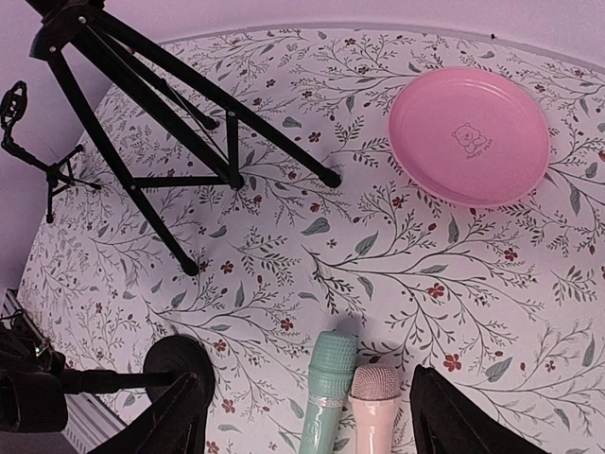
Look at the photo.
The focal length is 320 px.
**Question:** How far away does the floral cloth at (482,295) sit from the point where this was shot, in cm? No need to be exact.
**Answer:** 29

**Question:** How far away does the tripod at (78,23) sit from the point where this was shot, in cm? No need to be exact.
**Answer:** 15

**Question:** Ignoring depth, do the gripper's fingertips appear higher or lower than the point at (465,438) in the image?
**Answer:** higher

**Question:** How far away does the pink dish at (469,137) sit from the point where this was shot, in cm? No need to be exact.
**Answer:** 34

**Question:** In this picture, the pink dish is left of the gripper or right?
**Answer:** right

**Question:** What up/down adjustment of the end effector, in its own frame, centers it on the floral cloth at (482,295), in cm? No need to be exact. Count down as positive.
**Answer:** 10

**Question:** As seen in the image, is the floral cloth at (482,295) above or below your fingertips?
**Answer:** above

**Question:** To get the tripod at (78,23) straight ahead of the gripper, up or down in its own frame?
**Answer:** up

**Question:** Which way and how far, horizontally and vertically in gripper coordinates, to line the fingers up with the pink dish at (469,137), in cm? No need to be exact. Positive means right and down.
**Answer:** (20, -4)

